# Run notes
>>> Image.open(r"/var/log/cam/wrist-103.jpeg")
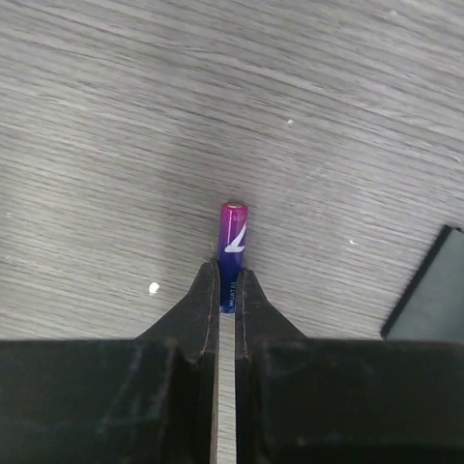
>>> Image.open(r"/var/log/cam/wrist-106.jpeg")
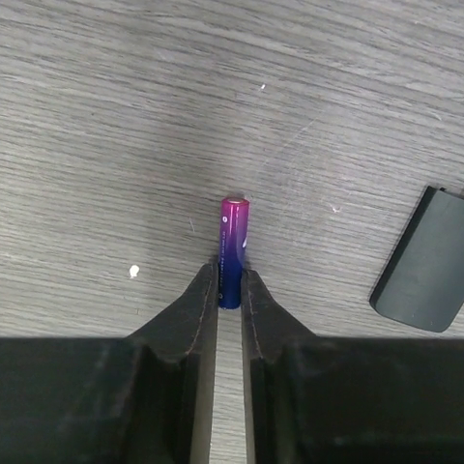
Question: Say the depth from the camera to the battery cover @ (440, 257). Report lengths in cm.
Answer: About 15.1 cm from the camera.

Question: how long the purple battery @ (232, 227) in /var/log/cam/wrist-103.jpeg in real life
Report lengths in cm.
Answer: My estimate is 4.4 cm.

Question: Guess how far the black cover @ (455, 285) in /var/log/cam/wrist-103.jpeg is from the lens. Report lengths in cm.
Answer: I'd say 15.3 cm.

